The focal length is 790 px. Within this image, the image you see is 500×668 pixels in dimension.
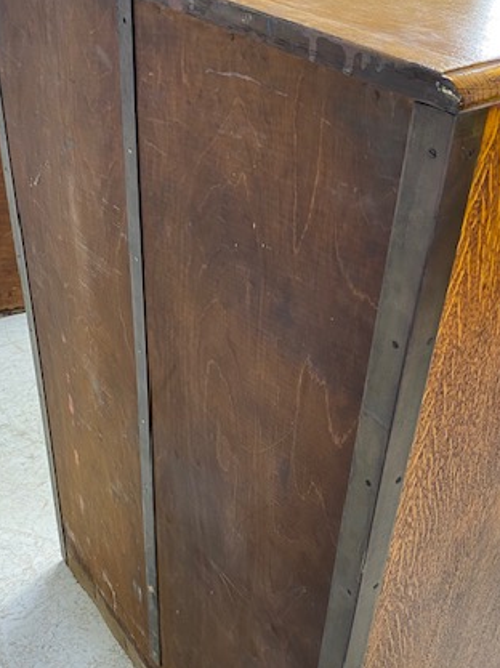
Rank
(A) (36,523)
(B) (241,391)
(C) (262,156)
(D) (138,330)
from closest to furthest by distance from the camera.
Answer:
1. (C) (262,156)
2. (B) (241,391)
3. (D) (138,330)
4. (A) (36,523)

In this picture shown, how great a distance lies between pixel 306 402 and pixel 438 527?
23 centimetres

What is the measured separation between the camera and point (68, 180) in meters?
1.21

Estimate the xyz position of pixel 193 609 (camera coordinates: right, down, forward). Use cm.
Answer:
(-10, 47, 131)

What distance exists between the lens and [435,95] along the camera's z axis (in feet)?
1.92

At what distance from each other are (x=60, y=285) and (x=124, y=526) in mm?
476

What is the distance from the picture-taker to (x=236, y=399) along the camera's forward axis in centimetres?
98

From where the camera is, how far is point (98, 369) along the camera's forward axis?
1.35 metres

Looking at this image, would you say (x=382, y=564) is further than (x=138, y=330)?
No

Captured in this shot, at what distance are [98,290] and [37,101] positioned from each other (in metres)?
0.30

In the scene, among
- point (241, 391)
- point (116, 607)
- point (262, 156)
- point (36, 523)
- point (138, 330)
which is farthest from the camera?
point (36, 523)

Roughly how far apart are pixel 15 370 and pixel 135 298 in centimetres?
162

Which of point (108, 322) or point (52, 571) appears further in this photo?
point (52, 571)

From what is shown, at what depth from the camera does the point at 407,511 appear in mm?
850

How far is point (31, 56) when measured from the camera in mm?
1184

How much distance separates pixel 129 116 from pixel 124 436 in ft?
1.90

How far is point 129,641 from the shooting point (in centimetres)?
167

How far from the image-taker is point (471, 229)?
0.67 meters

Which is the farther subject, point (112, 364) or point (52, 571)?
point (52, 571)

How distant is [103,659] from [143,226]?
1.10 meters

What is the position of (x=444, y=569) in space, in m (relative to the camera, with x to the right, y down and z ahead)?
(0.25, 0.30, 1.00)

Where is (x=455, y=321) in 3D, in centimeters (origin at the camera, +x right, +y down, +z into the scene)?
(19, -1, 73)

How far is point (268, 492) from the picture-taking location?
0.99 metres
